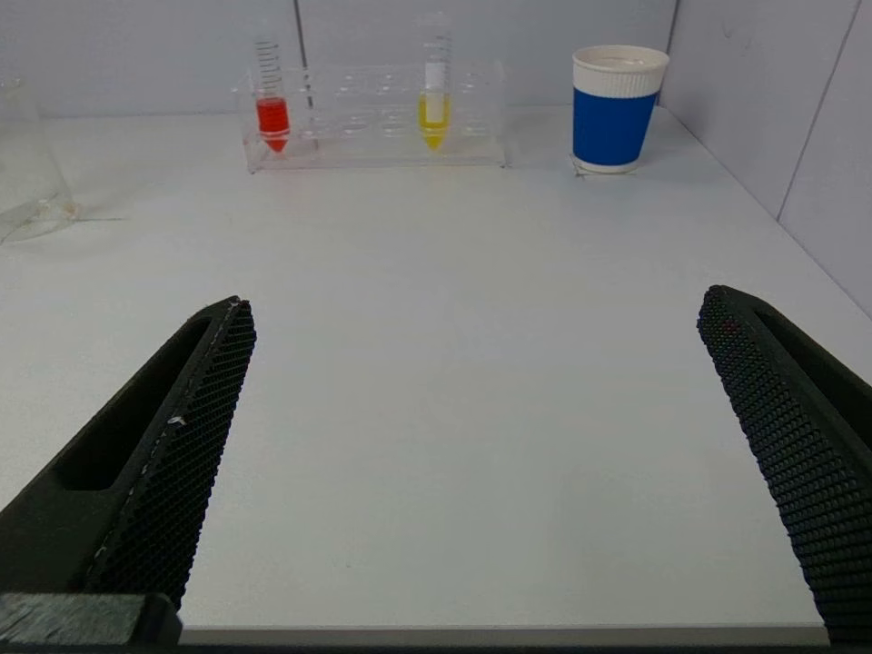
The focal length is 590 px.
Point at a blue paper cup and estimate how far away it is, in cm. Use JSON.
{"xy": [619, 71], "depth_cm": 45.7}
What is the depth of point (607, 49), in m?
0.510
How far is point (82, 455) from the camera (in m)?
0.084
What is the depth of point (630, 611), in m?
0.216
